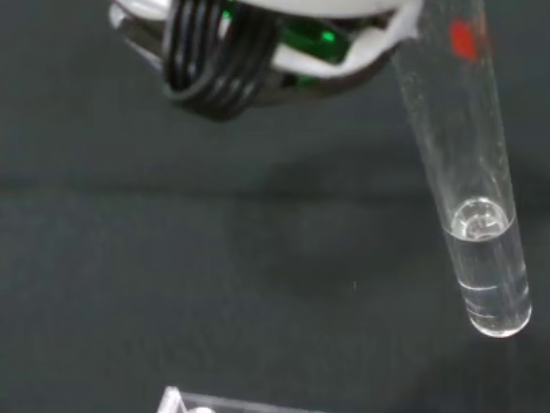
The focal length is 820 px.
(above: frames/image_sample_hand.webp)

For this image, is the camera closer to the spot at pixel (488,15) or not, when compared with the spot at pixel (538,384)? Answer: no
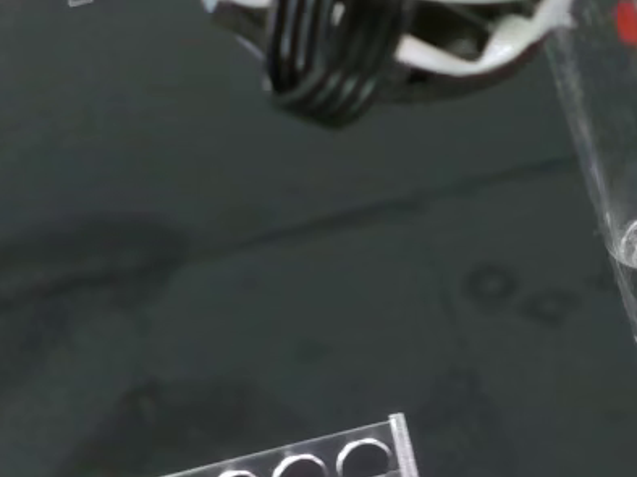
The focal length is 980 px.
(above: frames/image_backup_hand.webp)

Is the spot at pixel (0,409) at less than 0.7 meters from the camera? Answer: yes
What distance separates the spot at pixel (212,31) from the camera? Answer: about 0.706 meters
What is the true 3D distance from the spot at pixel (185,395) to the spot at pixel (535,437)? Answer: about 0.171 meters
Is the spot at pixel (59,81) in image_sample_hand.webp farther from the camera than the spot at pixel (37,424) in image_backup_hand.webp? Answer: yes
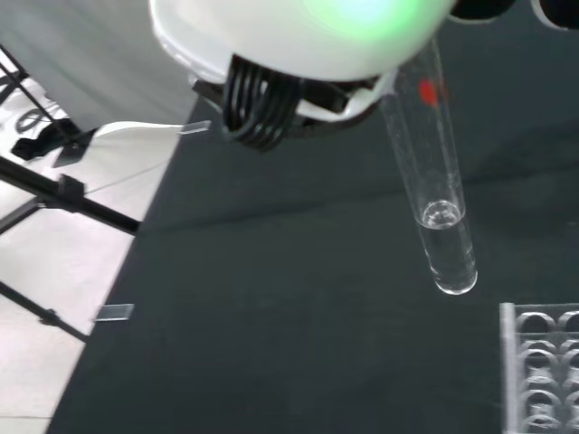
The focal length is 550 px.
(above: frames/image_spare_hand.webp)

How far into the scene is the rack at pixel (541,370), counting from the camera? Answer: about 0.373 meters
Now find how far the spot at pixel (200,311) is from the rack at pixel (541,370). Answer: about 0.302 meters
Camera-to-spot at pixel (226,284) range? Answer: about 0.545 meters
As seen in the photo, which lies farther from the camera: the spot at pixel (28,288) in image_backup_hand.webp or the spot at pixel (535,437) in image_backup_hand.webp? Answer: the spot at pixel (28,288) in image_backup_hand.webp
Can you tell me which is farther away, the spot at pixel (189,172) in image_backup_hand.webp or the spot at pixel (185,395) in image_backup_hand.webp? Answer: the spot at pixel (189,172) in image_backup_hand.webp
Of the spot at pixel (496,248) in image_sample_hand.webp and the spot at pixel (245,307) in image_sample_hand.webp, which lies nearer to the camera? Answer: the spot at pixel (496,248) in image_sample_hand.webp
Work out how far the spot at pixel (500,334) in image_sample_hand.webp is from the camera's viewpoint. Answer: about 0.399 meters
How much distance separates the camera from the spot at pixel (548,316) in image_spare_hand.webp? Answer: about 0.337 meters
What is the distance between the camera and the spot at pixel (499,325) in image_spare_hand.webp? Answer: about 0.415 meters
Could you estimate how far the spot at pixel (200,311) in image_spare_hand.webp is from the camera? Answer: about 0.534 meters
